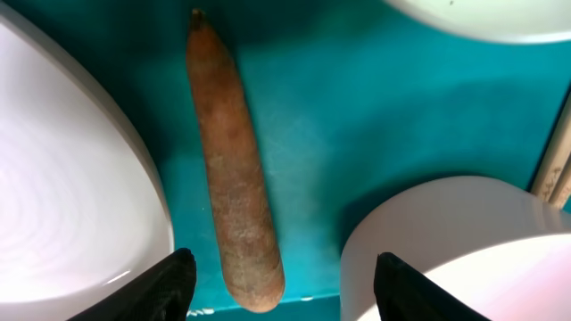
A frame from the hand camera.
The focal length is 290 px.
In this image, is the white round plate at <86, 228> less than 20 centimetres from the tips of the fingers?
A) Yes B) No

A) Yes

